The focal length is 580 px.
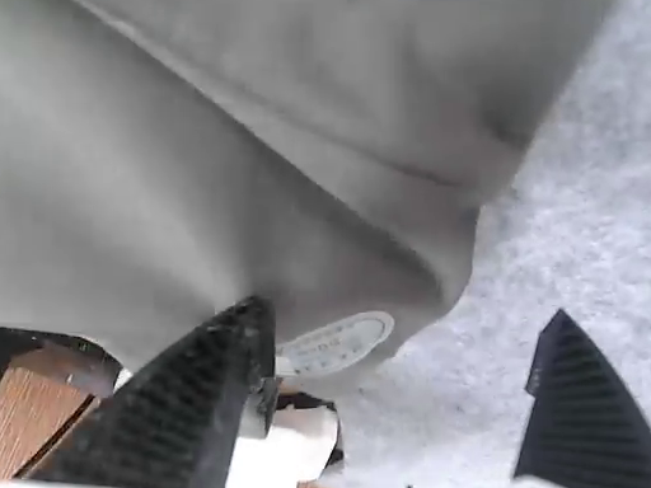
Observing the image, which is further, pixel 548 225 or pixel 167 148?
pixel 548 225

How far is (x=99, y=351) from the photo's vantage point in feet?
0.807

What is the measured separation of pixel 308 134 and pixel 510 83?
0.148 feet

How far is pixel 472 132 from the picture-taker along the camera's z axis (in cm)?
13.0

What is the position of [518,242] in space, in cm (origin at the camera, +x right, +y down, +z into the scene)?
(5.5, -0.1, 16.6)

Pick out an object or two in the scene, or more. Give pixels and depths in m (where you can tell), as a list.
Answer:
- olive shirt (228,131): 0.135 m
- small white label (337,342)

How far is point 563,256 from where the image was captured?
168 millimetres

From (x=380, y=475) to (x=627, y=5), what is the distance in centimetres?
26.4

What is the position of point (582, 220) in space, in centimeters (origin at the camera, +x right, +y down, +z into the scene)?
(6.9, -0.6, 15.7)

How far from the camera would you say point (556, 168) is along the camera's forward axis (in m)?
0.145

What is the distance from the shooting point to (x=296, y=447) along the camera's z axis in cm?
23.8

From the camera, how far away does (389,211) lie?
0.480ft

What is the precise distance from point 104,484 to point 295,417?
164 mm

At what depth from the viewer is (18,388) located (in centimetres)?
26.6

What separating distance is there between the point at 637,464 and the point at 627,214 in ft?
0.278

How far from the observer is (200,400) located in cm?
9.9

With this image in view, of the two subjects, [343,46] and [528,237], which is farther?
[528,237]
